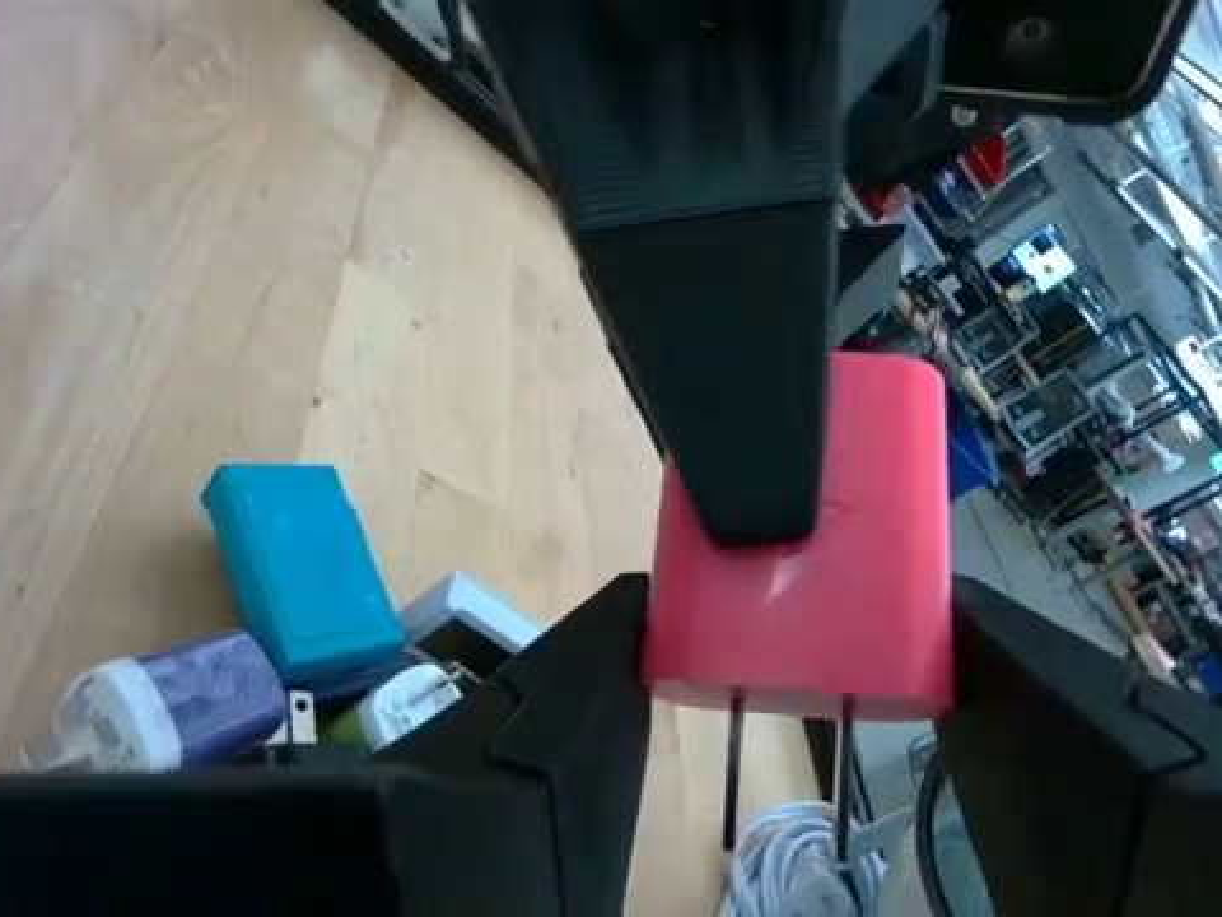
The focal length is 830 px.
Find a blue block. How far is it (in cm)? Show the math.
Position in the image: (306, 584)
Edge pixels: (236, 590), (366, 538)
Apparent span = sqrt((366 - 236)**2 + (590 - 538)**2) = 140 px
Actual span ~ 3.7 cm
Distance from the camera = focal length * actual span / apparent span = 830 * 3.7 / 140 = 21.9 cm
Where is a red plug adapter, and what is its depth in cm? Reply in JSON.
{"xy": [798, 627], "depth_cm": 7.7}
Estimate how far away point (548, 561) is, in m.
0.35
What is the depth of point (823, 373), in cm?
7.7
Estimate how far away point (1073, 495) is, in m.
4.99
